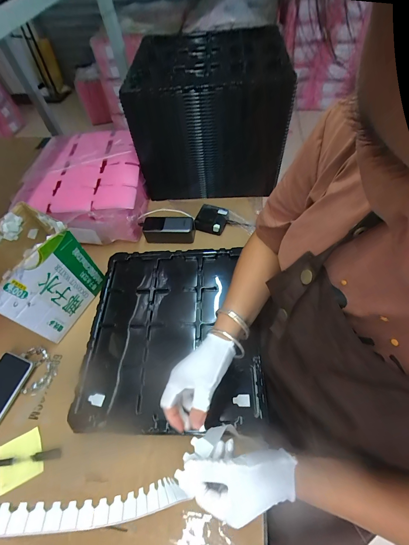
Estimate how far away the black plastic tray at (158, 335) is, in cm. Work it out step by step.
Edges: (69, 409), (265, 407)
True size: about 40.6 cm
Size in pixels = sqrt((265 - 69)^2 + (409 - 407)^2) = 196 px
Focal length: about 260 px
Depth = focal length * true size / size in pixels = 260 * 40.6 / 196 = 53.9 cm
